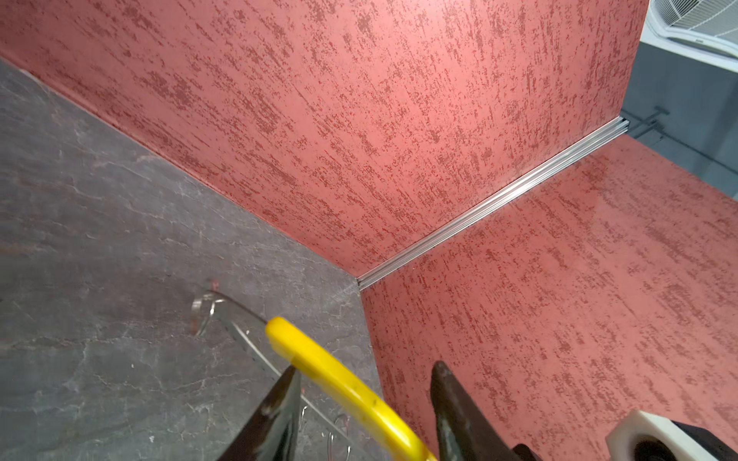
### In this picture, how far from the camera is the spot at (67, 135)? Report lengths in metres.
0.376 metres

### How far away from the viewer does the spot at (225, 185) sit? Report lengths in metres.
0.597 metres

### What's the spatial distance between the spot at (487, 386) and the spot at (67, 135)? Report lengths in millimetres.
956 millimetres

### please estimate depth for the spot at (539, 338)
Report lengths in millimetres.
659 millimetres

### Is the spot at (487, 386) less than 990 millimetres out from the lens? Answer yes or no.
Yes

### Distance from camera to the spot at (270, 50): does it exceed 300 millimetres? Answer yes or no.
Yes

